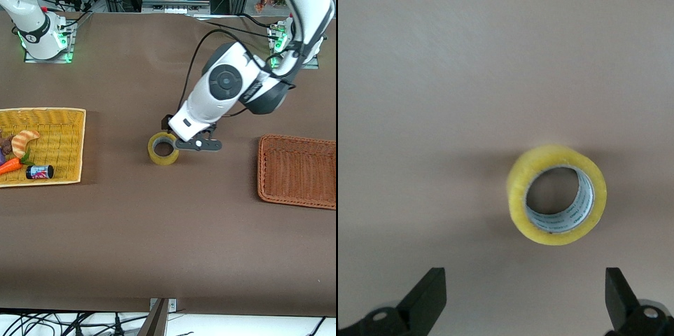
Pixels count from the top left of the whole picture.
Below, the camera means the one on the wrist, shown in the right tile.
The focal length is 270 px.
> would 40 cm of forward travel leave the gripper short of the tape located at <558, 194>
no
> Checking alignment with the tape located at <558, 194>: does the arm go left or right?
My answer: right.
